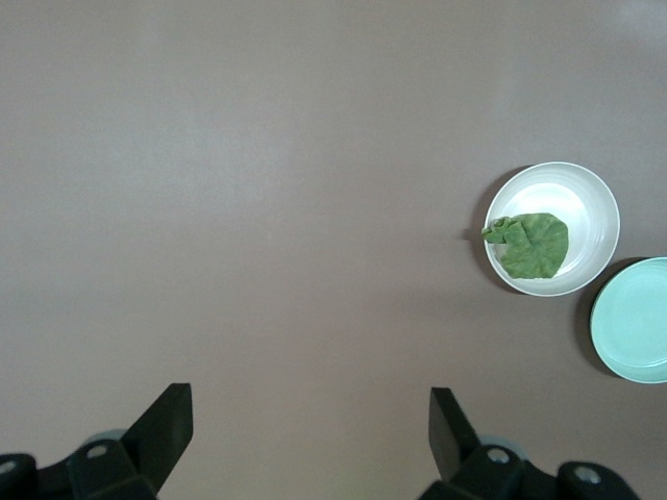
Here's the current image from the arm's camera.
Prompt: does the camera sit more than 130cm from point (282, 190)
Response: nope

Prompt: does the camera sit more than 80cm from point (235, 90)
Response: nope

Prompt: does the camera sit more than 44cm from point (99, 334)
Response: yep

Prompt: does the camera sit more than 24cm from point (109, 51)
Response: yep

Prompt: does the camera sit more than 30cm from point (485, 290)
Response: yep

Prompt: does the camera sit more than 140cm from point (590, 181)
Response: nope

